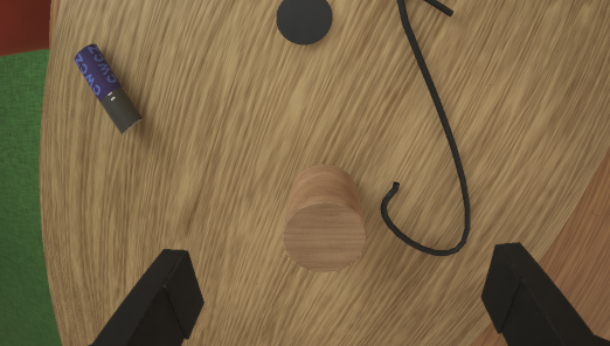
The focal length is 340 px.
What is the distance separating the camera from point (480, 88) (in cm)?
15.0

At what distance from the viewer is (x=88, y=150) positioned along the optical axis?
0.173m

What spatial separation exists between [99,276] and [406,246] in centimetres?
21.4

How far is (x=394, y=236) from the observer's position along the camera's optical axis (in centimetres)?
18.3

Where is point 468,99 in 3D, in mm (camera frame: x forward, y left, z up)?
(153, -81, 38)

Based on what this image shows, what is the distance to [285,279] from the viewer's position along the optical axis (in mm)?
198

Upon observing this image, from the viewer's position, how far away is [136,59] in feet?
0.504

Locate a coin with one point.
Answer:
(304, 18)

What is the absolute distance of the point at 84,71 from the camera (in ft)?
0.467

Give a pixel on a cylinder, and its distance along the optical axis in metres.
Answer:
[324,220], 0.133 metres

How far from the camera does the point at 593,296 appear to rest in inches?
7.96

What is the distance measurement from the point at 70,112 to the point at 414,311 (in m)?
0.251

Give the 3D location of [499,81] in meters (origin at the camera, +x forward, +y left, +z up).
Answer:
(0.148, -0.098, 0.048)

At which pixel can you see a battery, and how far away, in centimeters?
[108,88], 14.7 centimeters

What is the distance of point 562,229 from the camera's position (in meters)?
0.179
